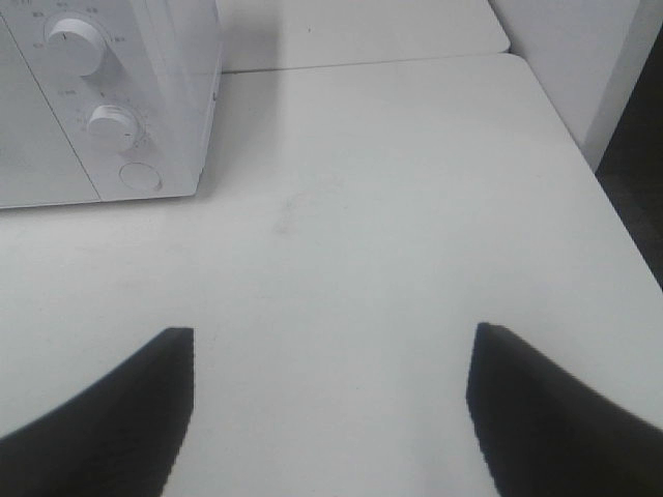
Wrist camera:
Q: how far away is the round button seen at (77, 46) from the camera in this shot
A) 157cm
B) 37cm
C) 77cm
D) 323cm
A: B) 37cm
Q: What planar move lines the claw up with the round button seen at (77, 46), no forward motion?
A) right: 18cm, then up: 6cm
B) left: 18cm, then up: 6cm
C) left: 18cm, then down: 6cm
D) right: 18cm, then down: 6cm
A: B) left: 18cm, then up: 6cm
